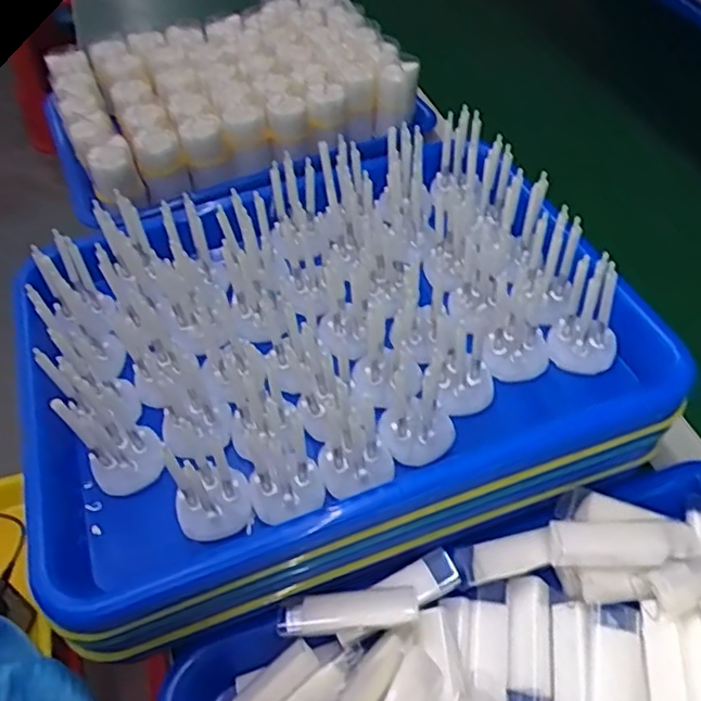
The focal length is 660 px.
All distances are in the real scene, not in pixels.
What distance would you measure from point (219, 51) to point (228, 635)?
50.0cm

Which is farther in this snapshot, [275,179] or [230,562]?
[275,179]

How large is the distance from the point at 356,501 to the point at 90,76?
0.479 m

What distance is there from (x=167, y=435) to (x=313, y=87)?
357 mm

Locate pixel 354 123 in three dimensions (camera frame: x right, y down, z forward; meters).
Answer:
(0.003, -0.206, 0.601)

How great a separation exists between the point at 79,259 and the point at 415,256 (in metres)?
0.204

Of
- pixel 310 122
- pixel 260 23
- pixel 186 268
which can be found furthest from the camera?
pixel 260 23

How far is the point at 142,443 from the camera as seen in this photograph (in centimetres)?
33.5

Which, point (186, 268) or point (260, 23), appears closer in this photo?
point (186, 268)

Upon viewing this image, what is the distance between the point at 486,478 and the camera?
314 millimetres

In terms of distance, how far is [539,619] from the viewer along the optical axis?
1.136 ft

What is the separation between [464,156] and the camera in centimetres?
44.1

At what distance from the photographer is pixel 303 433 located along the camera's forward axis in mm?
343

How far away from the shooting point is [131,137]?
20.14 inches

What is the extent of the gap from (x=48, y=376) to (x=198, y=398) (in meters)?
0.073

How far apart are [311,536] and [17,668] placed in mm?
146

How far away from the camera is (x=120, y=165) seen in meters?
0.516

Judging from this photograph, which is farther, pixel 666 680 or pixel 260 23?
pixel 260 23

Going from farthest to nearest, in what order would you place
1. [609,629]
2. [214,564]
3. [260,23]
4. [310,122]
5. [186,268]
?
[260,23] → [310,122] → [186,268] → [609,629] → [214,564]

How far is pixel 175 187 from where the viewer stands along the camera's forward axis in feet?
1.863

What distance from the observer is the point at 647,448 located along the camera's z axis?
1.175ft

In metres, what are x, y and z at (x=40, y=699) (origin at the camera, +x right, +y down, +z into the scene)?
(-0.141, 0.159, 0.302)

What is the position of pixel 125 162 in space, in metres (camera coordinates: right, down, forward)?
(-0.178, -0.149, 0.522)
